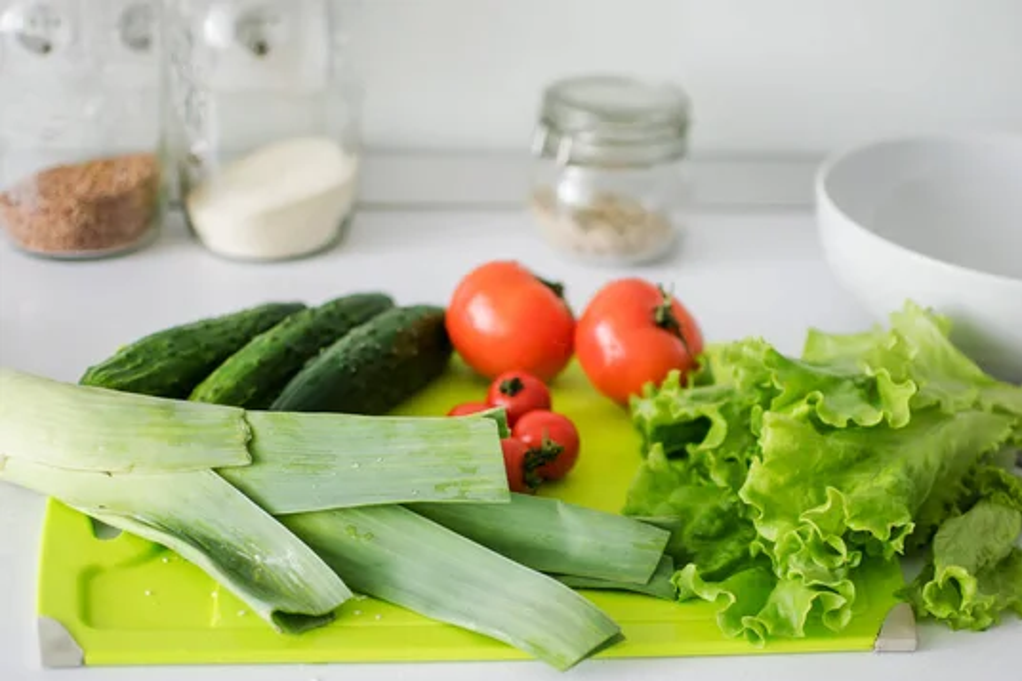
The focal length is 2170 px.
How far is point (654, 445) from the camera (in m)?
1.10
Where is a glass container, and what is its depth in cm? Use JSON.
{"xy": [611, 168], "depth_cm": 136.2}
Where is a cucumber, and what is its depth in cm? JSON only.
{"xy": [183, 353], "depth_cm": 111.5}
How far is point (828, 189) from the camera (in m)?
1.26
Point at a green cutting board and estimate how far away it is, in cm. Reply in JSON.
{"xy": [214, 622], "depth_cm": 99.0}
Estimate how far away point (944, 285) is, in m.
1.17
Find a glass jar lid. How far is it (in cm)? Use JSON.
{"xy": [613, 121], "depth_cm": 134.0}
